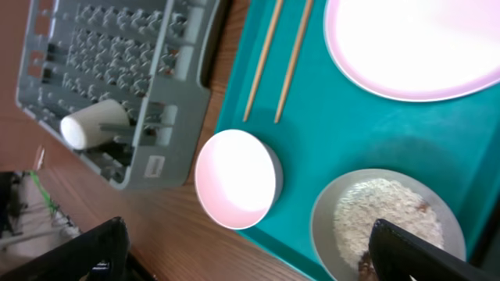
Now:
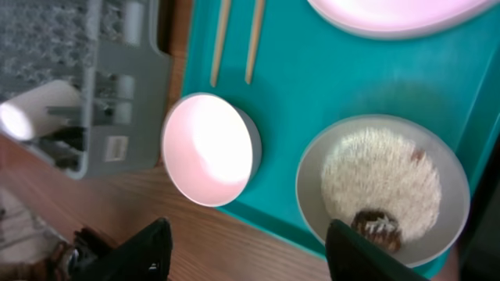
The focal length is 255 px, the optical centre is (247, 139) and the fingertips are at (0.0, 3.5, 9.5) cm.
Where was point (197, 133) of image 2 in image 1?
[226, 161]
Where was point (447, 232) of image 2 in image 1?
out of view
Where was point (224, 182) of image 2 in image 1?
[246, 208]
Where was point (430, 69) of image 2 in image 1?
[438, 132]
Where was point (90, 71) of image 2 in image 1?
[144, 100]
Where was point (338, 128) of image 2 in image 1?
[353, 175]
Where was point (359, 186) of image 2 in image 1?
[368, 227]
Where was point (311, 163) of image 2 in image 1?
[327, 201]
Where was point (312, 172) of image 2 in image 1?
[327, 210]
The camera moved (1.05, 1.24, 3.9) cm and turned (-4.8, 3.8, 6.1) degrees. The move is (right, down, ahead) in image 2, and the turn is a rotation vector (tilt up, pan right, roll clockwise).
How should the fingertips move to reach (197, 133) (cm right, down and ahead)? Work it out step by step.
In image 1: (226, 161)
Lens distortion: small, but there's too little parallax to triangulate reliably
Depth by eye ≈ 32.1 cm
Right of the camera = (x - centre x) · depth / focal length = (197 - 247) · 32.1 / 255 = -6.3 cm
Down from the camera = (y - centre y) · depth / focal length = (133 - 139) · 32.1 / 255 = -0.8 cm
Offset = (right, down, depth) - fingertips = (-6.3, -0.8, 32.1) - (0.0, 3.5, 9.5) = (-6.3, -4.3, 22.6) cm
Between the fingers? no
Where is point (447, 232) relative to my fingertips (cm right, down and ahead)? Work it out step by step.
In image 1: out of view, so can't triangulate
Depth by eye ≈ 17.9 cm
Right of the camera ≈ 14.2 cm
Down from the camera ≈ 6.7 cm
Offset = (right, down, depth) - fingertips = (14.2, 6.7, 17.9) - (0.0, 3.5, 9.5) = (14.2, 3.2, 8.4) cm
Between the fingers? no
